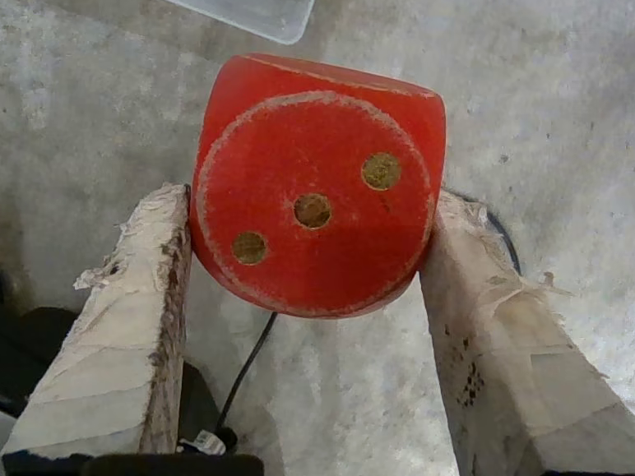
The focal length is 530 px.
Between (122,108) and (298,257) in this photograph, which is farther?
(122,108)

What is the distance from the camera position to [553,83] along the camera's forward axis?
1.568 feet

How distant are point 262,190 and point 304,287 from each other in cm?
2.6

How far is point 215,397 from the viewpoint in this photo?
0.571 metres

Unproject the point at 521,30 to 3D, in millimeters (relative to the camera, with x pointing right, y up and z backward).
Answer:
(168, 174, -460)

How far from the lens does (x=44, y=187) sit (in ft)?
1.565

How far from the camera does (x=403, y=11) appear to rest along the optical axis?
447 millimetres

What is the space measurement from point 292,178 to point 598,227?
0.486 meters

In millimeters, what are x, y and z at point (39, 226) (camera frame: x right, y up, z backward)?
(-275, 11, -490)

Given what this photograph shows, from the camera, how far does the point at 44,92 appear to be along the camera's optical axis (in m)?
0.447

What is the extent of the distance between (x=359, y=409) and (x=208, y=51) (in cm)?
40.1

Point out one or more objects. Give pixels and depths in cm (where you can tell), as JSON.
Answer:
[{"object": "carpet", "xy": [593, 100], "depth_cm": 48.6}, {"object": "thin black cable", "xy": [243, 371]}, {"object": "red die", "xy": [316, 183], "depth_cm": 12.4}, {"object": "clear box", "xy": [257, 6]}]

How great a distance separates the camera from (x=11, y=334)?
1.079 feet

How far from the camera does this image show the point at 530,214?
0.519m

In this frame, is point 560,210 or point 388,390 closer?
point 560,210

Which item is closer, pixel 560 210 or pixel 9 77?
pixel 9 77

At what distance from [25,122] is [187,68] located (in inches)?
6.31

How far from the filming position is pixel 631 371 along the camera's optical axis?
1.947ft
